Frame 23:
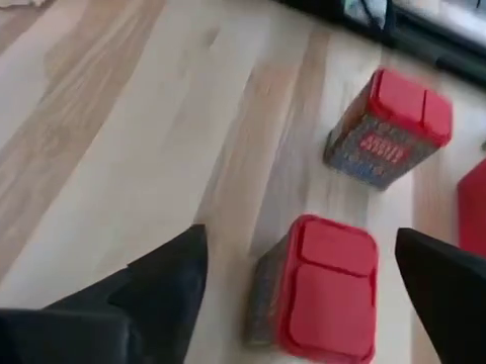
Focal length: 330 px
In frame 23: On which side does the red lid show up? Right.
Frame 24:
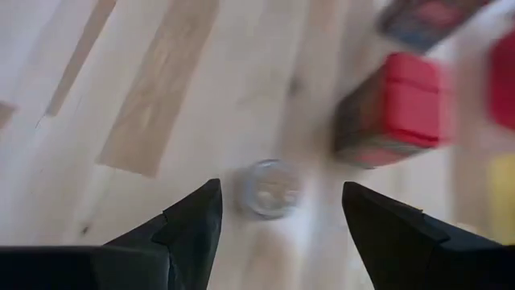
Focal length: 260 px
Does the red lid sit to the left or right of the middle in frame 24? Right.
